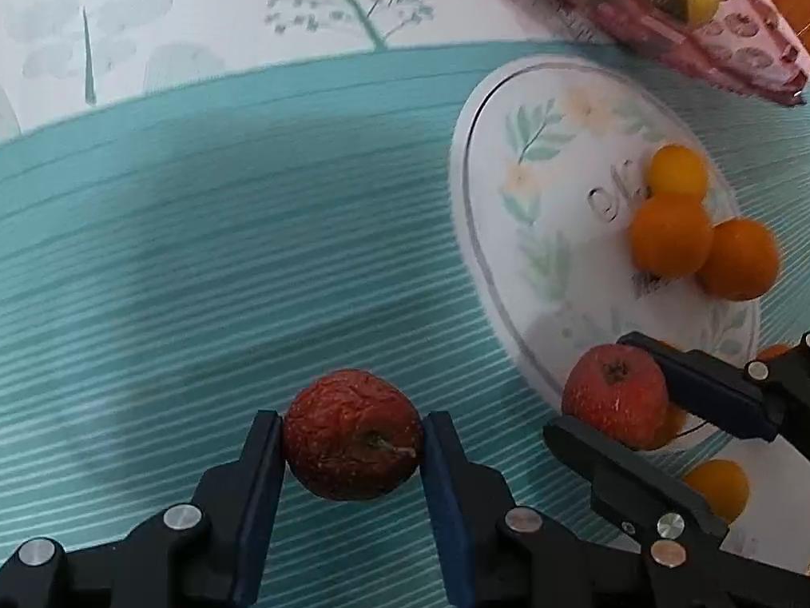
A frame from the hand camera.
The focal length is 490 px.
Would taping a card over the right half of the image leave the red apple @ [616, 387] mostly uncovered?
A: yes B: no
B: no
If a curtain were drawn across the photo starting from the right edge, would the red apple be hidden before the centre is?
A: no B: yes
B: yes
